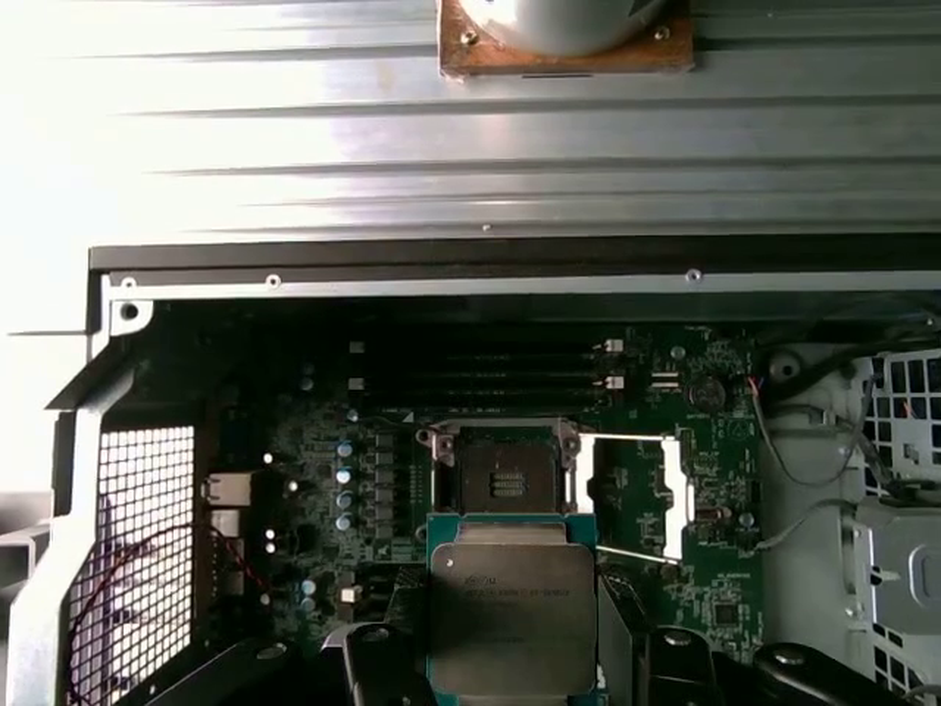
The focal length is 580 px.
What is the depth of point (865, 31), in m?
0.359
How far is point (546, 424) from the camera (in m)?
0.332
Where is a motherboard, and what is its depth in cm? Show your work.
Pixel: (371, 433)
Opposite edges: (213, 482), (759, 494)
Size in pixels = sqrt((759 - 213)^2 + (494 - 482)^2) = 546 px
Actual size ≈ 30.0 cm
Depth = focal length * actual size / size in pixels = 580 * 30.0 / 546 = 31.9 cm
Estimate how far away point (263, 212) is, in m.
0.363
